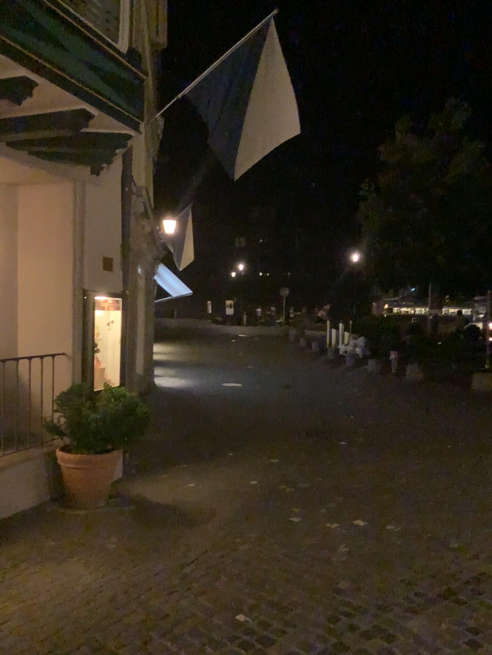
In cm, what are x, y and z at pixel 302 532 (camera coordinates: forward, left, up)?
(423, -45, -165)

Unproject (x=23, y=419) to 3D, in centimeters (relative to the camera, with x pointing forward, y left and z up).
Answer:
(475, 193, -87)

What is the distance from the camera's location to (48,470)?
483 cm

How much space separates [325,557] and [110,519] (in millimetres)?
1747

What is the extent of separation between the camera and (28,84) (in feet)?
11.0

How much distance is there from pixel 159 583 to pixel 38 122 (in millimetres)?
3143

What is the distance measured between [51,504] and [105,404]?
0.97m

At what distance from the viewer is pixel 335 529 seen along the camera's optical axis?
4.30 meters

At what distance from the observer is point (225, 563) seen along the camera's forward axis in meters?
3.65

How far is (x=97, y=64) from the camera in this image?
12.2ft

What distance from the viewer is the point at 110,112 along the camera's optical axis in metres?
4.00

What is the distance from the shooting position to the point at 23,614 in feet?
9.69

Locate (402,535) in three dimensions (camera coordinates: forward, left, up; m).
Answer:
(4.22, -1.22, -1.66)

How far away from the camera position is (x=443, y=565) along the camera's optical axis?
12.2 ft

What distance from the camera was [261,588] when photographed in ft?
10.9
